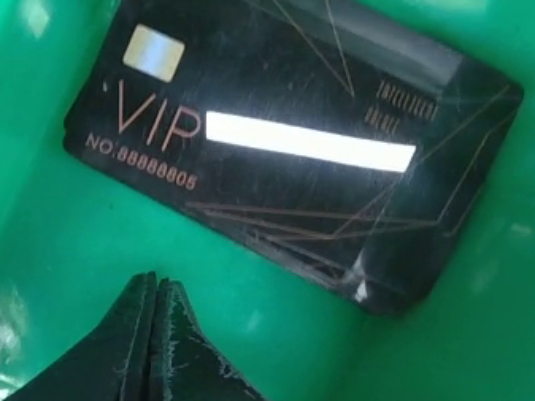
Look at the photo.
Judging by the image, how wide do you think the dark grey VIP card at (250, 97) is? 2.2 inches
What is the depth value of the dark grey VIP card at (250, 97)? 5.2 inches
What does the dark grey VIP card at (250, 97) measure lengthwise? 3.5 inches
